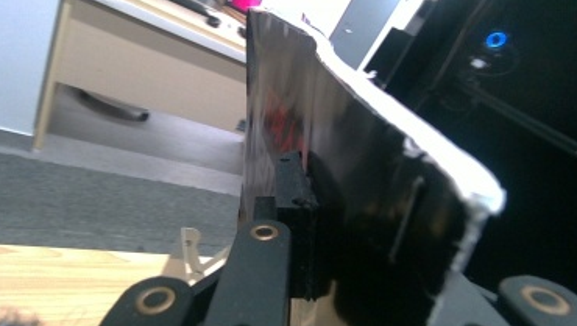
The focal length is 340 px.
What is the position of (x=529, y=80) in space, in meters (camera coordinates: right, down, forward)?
(0.916, -0.315, 1.311)

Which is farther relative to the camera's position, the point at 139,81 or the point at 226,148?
the point at 226,148

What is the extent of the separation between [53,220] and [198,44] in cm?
84.7

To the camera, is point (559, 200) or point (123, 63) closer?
point (559, 200)

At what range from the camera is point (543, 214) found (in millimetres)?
1178

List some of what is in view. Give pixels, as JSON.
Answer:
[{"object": "magazine", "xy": [350, 166]}]

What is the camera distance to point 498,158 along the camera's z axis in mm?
1352

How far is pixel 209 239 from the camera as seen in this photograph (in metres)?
1.467

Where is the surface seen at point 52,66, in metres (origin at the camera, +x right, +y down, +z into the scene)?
(-0.876, -0.359, 1.208)

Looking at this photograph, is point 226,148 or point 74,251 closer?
point 74,251

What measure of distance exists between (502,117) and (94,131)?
6.073ft

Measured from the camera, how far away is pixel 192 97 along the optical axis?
1.496m

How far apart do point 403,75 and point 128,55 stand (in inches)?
46.51

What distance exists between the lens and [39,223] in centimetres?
111.5

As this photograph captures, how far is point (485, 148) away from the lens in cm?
140.8

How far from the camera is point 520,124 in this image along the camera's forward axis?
1.296 meters

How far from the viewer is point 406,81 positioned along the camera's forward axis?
5.166ft

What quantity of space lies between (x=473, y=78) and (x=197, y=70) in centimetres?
119.4
